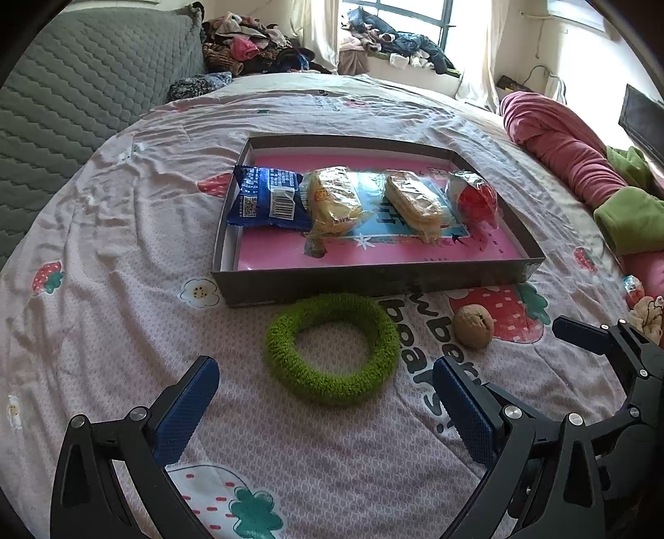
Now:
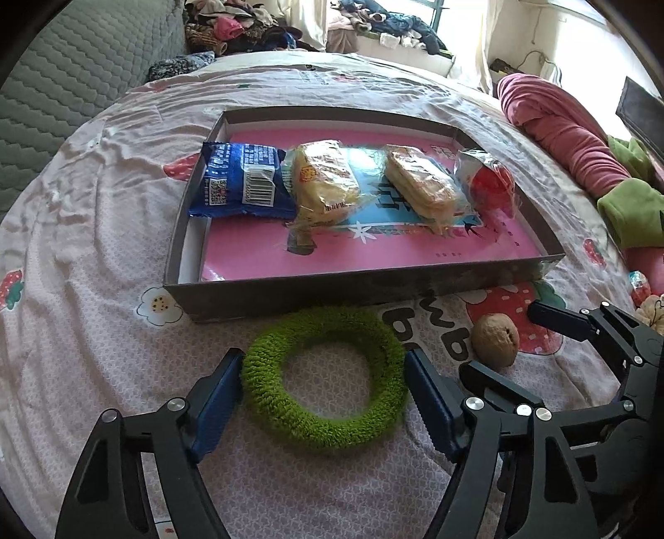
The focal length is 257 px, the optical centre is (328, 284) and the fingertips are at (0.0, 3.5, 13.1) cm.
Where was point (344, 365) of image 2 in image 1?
[346, 339]
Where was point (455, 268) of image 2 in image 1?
[435, 267]
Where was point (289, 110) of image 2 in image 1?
[304, 138]
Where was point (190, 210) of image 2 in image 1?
[228, 220]
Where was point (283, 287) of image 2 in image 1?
[302, 277]
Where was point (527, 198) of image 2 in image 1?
[514, 212]
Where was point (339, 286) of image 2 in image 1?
[344, 280]
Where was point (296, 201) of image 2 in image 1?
[312, 216]
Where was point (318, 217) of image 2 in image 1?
[329, 228]
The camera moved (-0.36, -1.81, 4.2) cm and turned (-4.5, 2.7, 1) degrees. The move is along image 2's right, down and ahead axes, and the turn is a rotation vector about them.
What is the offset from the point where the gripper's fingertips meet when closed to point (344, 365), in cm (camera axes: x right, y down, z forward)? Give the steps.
Same point in image 1: (346, 339)
Lens distortion: small
Corrected for the turn = (346, 339) rotated by (4.5, -2.7, -1) degrees = (334, 318)
Parallax in y = 318 − 365 = -47 px
Pixels from centre = 318 − 284 = 34 px
Depth = (focal length × move down − pixels from centre × move ahead) / parallax = (257 × (-1.81) − 34 × 4.2) / (-47) = (-465.17 − 142.8) / (-47) = -607.97 / (-47) = 12.9 cm
Right of the camera ≈ 0.9 cm
Down from the camera ≈ 4.3 cm
Offset = (right, down, depth) − fingertips = (0.9, 4.3, 12.9) − (0.0, 3.5, 13.1) = (0.9, 0.8, -0.2) cm
Between the fingers? yes
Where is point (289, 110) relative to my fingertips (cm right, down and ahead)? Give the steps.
Same point in image 1: (304, 138)
Lens distortion: too large to triangulate
Depth ≈ 23.4 cm
Right of the camera ≈ -4.3 cm
Down from the camera ≈ -19.2 cm
Offset = (right, down, depth) − fingertips = (-4.3, -19.2, 23.4) − (0.0, 3.5, 13.1) = (-4.3, -22.7, 10.3) cm
Between the fingers? no
